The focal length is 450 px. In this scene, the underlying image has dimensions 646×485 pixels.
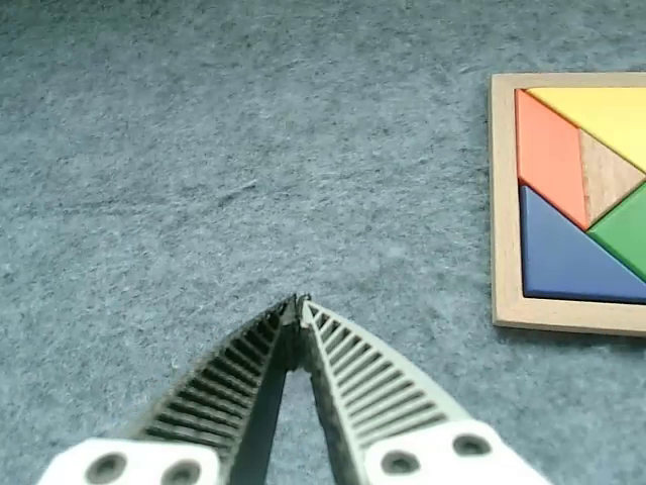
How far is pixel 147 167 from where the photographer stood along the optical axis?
0.239 metres

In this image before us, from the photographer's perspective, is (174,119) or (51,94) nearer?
(174,119)

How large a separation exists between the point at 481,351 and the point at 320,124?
132mm

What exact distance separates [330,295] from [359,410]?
0.108m

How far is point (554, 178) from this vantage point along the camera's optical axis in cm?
19.1

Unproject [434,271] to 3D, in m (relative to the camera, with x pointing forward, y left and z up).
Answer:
(0.192, -0.047, -0.012)

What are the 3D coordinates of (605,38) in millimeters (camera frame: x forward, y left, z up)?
(229, -142, 102)

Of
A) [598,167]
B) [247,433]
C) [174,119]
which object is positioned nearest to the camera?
[247,433]

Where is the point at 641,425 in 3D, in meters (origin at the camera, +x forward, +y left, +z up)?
(0.157, -0.111, -0.064)

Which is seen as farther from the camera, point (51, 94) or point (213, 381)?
point (51, 94)

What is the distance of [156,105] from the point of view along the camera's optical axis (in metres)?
0.257

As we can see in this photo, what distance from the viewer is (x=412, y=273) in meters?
0.193

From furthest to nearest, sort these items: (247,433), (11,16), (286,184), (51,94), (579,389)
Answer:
(11,16), (51,94), (286,184), (579,389), (247,433)

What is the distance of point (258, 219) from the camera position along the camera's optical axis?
0.215 metres

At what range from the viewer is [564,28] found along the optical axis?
0.236m

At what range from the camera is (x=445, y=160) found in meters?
0.214

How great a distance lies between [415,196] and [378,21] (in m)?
0.115

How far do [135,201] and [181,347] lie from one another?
0.269ft

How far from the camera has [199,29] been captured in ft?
0.913

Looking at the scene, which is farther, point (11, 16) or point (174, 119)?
point (11, 16)

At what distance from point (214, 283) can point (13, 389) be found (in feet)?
0.322

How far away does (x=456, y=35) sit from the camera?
245mm
